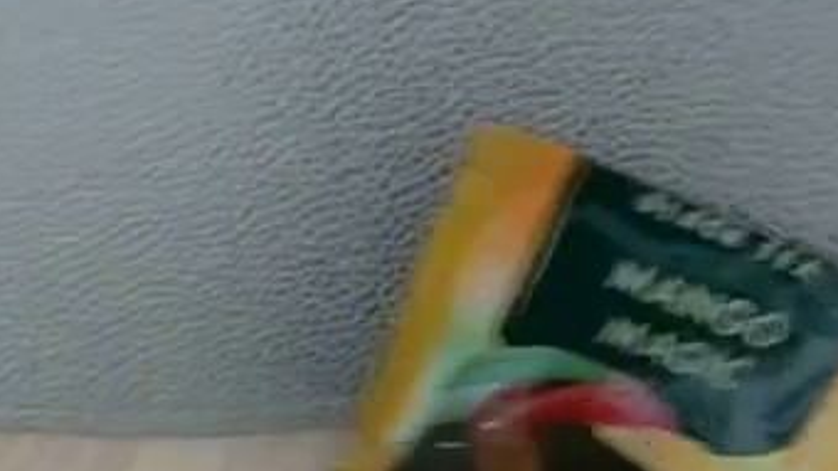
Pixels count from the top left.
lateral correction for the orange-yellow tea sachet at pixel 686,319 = right
